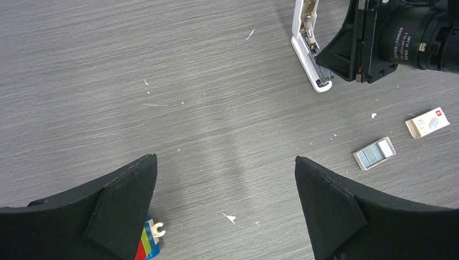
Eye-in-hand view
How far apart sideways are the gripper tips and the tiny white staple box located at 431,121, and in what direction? right by 31.9cm
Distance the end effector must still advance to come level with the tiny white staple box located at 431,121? 16.3cm
